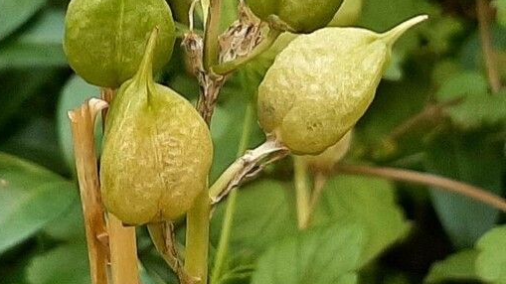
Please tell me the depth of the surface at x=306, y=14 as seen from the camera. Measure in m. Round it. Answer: 0.20
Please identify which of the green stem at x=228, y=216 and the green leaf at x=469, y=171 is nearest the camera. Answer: green stem
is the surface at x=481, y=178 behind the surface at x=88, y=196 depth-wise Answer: yep
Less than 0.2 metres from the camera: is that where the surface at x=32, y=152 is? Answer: nope
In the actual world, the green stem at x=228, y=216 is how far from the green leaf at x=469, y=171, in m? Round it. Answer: 0.08
